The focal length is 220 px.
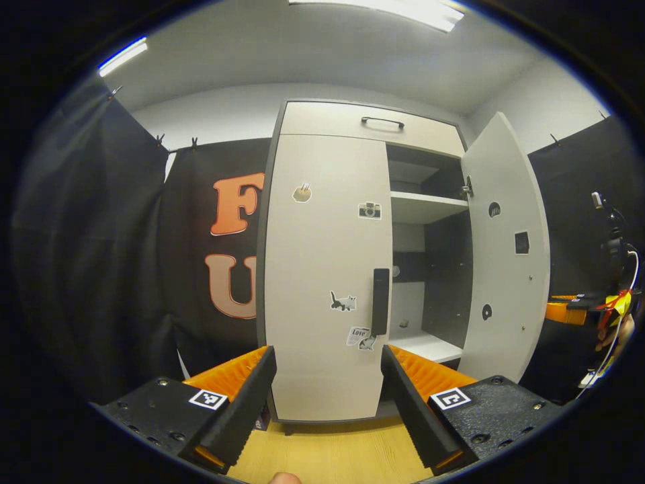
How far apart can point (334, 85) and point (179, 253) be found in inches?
82.03

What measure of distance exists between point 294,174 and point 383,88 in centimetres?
209.4

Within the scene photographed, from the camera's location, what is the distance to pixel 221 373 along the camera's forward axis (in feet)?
0.299

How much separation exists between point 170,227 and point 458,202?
1141 mm

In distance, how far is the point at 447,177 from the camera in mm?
562

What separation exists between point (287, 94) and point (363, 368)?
2.159 metres

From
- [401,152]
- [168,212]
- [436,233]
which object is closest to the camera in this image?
[401,152]

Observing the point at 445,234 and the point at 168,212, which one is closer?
the point at 445,234

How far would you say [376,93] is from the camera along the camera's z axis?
160.4cm

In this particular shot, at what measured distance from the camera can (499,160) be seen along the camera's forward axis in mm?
337

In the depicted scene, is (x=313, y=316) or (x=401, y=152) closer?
(x=313, y=316)

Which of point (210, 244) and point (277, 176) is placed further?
point (210, 244)

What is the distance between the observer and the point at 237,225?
2.893ft

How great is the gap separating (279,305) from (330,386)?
246 millimetres

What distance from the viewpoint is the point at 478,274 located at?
1.401 ft

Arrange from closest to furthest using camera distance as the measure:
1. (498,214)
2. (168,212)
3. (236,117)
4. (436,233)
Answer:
1. (498,214)
2. (436,233)
3. (168,212)
4. (236,117)

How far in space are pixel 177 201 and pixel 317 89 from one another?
1671mm

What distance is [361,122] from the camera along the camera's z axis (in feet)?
1.554

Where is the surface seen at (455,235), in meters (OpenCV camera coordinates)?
(0.397, -0.023, 0.556)

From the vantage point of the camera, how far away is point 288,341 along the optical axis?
38.6 centimetres

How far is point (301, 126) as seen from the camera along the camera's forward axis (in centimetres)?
46.0

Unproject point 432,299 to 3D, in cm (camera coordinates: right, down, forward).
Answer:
(38.4, 22.9, 65.8)

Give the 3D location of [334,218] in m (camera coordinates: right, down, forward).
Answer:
(0.023, -0.054, 0.425)
